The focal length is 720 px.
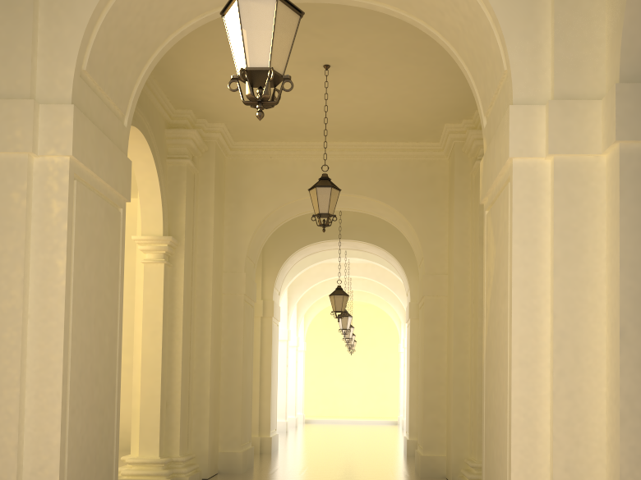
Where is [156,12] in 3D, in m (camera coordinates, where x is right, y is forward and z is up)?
(-1.52, 7.19, 2.09)

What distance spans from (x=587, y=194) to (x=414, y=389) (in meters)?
13.2

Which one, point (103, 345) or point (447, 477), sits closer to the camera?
point (103, 345)

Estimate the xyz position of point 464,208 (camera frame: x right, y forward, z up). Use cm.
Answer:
(267, 1349, 56)

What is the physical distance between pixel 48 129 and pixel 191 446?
8131mm

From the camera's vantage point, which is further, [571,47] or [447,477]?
[447,477]

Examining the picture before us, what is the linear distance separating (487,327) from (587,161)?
1.81 metres

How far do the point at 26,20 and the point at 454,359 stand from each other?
9.10 metres

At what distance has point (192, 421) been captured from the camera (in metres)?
13.0

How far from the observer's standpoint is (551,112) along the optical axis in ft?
19.1

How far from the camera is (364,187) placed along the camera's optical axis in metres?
14.7

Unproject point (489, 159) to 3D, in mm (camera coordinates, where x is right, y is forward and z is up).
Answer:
(1565, 6832, 733)

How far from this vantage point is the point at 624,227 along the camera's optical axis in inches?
210

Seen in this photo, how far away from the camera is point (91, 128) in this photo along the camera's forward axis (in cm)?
656

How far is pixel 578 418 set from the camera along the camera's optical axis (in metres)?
5.35

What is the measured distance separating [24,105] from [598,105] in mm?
4562

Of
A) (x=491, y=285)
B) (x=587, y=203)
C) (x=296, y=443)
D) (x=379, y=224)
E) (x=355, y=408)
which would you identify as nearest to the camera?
(x=587, y=203)

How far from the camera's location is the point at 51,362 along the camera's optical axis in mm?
5796

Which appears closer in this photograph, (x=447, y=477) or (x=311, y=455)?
(x=447, y=477)

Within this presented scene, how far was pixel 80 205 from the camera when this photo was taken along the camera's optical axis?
20.8ft

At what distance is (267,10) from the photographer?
4.39m

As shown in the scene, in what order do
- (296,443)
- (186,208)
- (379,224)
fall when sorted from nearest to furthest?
(186,208), (379,224), (296,443)

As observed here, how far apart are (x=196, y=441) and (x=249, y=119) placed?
599cm
